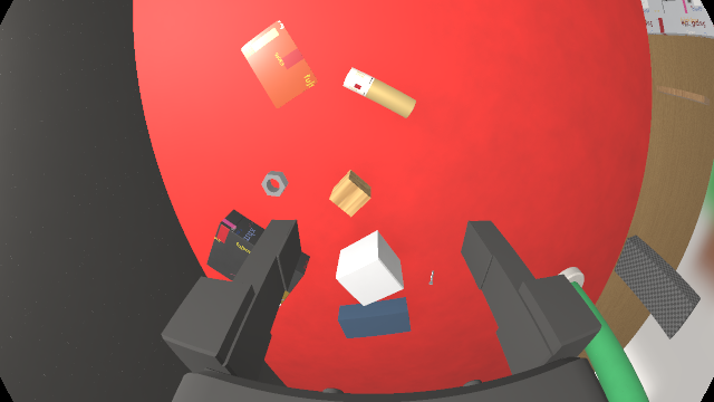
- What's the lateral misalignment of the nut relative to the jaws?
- left by 12.2 centimeters
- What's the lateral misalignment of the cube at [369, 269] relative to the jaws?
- left by 0.5 centimeters
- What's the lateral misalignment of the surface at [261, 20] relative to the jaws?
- left by 12.3 centimeters
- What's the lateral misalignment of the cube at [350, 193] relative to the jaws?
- left by 2.6 centimeters
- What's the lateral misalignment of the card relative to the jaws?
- left by 10.2 centimeters
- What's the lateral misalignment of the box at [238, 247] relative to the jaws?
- left by 16.6 centimeters
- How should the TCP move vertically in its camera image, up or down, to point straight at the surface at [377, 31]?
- up
